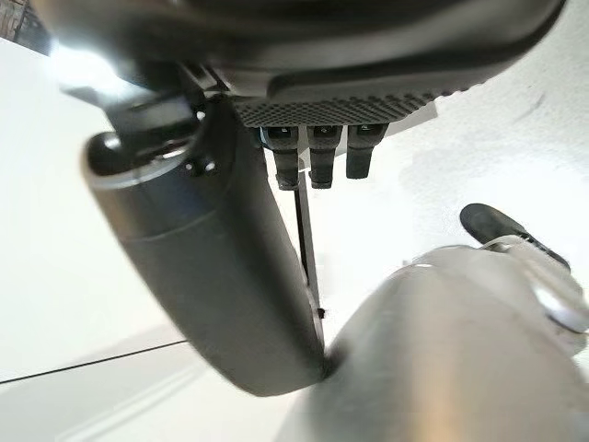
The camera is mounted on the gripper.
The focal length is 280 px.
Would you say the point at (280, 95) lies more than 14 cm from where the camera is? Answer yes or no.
no
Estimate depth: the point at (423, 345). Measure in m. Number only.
0.108
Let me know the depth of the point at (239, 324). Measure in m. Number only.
0.068
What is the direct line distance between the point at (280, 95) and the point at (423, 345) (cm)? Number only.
10.3
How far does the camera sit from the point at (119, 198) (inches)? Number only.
1.8
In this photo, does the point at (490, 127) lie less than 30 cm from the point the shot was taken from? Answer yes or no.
no
